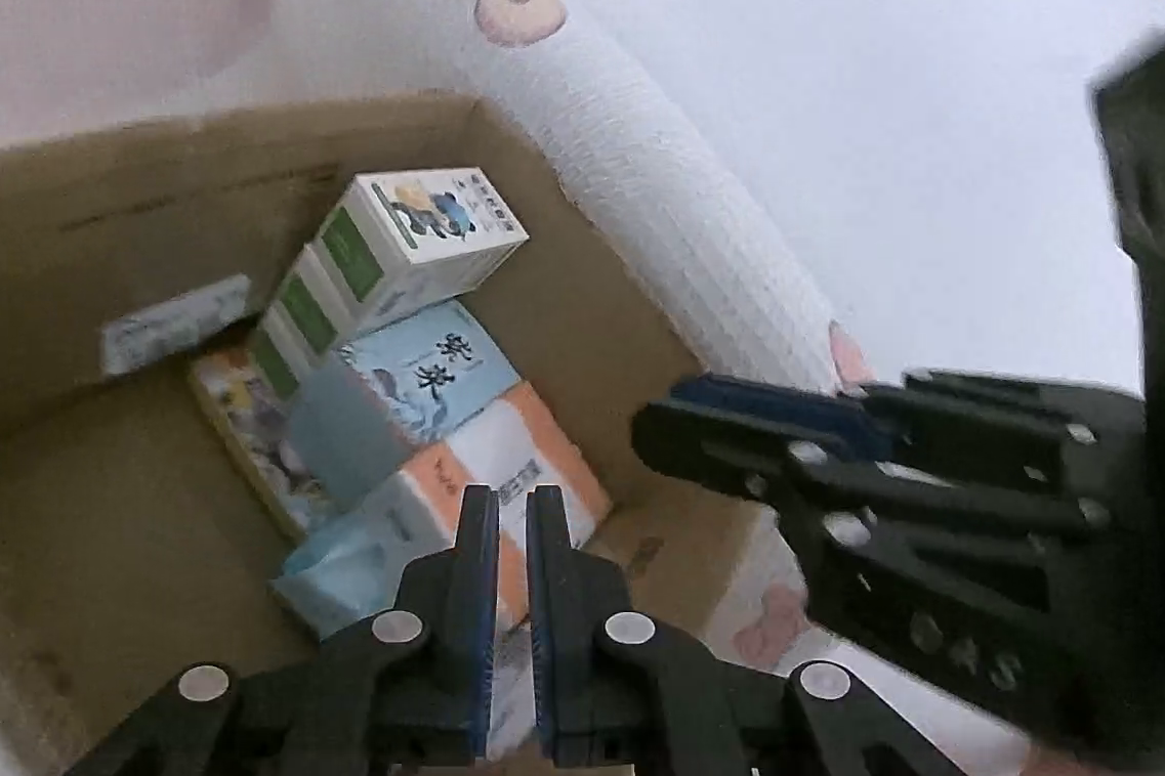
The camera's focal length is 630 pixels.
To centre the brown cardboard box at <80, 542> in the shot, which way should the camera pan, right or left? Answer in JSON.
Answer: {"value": "left"}
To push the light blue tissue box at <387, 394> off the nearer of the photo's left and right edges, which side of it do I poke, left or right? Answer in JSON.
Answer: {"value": "right"}
